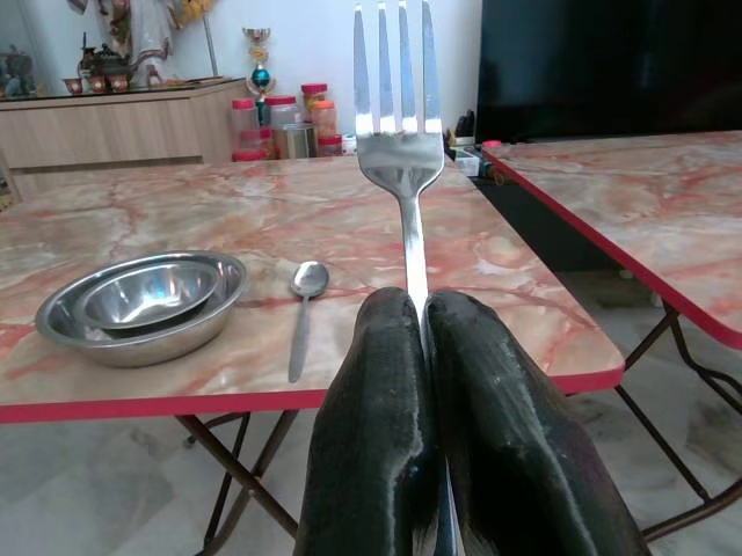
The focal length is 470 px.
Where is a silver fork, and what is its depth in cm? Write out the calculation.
Location: (402, 161)
Edges: (359, 165), (443, 159)
Span in the image = √((443 - 359)² + (165 - 159)²) = 84 px
Real span ≈ 2.3 cm
Distance from the camera = focal length · real span / span in the image = 470 · 2.3 / 84 = 12.9 cm
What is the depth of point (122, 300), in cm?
44.2
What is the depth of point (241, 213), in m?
0.769
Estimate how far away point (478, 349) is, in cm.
7.1
